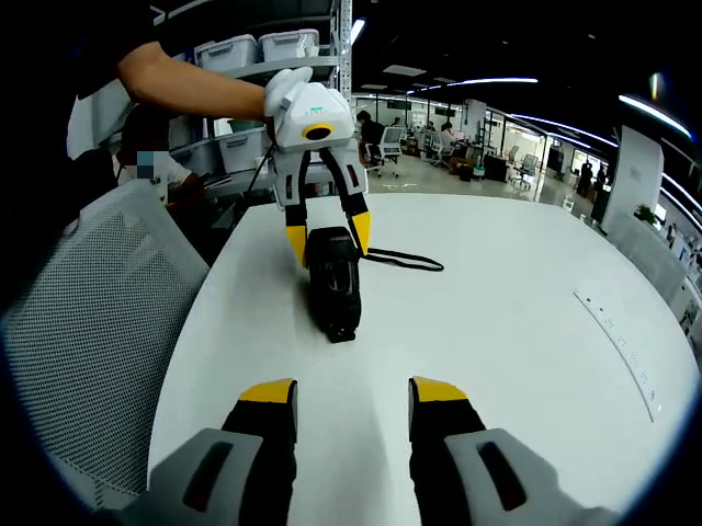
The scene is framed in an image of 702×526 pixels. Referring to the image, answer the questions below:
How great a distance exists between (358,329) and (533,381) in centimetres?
19.2

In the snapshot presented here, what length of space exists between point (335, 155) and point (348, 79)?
0.811 m

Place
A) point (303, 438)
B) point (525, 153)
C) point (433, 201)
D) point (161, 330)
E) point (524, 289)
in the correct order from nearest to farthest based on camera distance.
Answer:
point (303, 438)
point (161, 330)
point (524, 289)
point (433, 201)
point (525, 153)

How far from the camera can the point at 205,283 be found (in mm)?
284

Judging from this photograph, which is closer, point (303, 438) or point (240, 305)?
point (303, 438)

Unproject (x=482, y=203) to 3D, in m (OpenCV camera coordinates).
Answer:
(0.355, -0.192, 0.561)

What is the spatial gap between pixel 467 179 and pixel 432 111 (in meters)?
2.797

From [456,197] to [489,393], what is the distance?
1.814ft

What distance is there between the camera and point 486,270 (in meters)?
0.306

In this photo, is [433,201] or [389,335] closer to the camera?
[389,335]

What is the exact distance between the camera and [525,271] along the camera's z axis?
0.996 ft

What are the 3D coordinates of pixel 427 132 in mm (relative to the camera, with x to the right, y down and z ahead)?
(1688, -3279, 4550)

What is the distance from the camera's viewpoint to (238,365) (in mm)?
186

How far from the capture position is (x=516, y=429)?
12.5 centimetres

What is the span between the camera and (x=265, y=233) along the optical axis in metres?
0.400

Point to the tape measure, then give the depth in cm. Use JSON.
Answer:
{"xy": [331, 276], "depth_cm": 19.6}

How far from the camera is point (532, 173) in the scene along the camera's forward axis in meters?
3.859

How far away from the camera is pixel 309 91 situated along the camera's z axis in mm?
151
